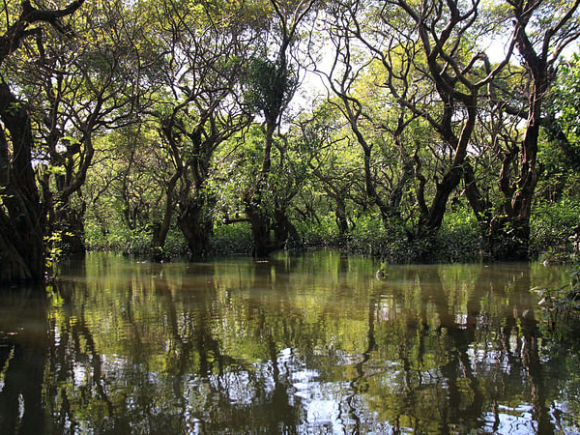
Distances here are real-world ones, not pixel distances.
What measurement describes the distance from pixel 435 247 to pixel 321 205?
1933 centimetres

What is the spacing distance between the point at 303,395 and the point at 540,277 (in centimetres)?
786

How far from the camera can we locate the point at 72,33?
9.20m

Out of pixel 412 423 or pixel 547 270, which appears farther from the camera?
pixel 547 270

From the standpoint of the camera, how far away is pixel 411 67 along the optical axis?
19.2 meters

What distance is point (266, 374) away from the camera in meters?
3.95

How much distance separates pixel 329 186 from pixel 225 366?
18.8 metres

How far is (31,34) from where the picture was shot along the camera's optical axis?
377 inches

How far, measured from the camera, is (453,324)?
5.59 m

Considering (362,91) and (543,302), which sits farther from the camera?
(362,91)

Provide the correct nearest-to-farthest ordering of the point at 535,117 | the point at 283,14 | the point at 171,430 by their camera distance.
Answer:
1. the point at 171,430
2. the point at 535,117
3. the point at 283,14

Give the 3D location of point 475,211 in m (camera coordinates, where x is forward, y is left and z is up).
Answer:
(16.18, -6.28, 0.21)

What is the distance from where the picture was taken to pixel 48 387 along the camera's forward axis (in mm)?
3694

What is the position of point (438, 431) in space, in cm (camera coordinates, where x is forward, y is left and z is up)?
(285, -89, -128)

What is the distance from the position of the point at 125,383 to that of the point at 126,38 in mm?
11326

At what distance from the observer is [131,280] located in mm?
11446

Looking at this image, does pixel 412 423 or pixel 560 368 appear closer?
pixel 412 423

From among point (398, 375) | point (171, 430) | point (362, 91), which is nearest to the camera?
point (171, 430)

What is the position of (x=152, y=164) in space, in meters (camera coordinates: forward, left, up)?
(26.10, 7.54, 2.88)

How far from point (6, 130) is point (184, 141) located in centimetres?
1020

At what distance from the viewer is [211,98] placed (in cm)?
1604

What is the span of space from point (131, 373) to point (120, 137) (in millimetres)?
19416

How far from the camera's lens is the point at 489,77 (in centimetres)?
1164
